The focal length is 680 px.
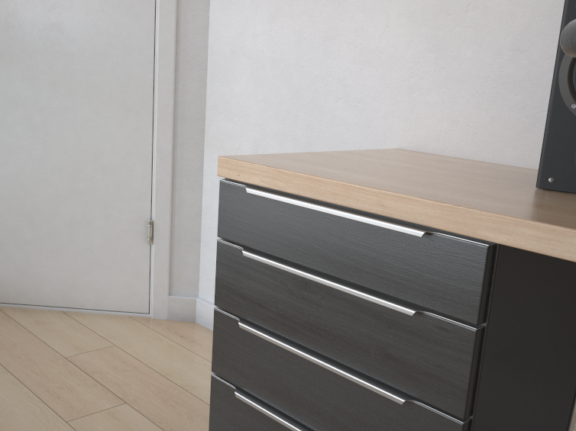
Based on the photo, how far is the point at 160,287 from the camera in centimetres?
250

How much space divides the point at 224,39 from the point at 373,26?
0.63 metres

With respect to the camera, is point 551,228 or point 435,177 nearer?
point 551,228

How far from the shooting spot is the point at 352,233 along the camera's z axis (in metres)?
1.15

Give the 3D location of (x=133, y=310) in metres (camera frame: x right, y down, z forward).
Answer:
(-0.58, 0.36, 2.52)

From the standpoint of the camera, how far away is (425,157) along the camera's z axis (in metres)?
1.62

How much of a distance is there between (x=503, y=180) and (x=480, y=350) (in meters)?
0.42

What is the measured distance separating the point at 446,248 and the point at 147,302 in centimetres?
171

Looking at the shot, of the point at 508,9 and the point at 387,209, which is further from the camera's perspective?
the point at 508,9

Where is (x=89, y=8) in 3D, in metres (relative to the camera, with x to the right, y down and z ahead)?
(-0.67, -0.70, 2.31)

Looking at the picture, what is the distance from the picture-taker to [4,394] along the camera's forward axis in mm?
1864

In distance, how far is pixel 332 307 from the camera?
1.20 metres

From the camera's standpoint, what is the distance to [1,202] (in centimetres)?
245

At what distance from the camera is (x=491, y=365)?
3.40 feet

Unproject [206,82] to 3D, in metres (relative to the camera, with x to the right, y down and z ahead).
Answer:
(-0.28, -0.46, 2.35)

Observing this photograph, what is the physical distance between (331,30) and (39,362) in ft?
4.39

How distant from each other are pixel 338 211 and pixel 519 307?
0.32 m

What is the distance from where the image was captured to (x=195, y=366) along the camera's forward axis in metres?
2.13

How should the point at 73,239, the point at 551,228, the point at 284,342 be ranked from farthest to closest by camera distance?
the point at 73,239, the point at 284,342, the point at 551,228

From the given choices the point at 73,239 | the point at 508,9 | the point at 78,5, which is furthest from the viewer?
the point at 73,239

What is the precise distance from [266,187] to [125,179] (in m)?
1.26

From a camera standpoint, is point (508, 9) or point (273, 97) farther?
point (273, 97)

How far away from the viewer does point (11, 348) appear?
2165mm
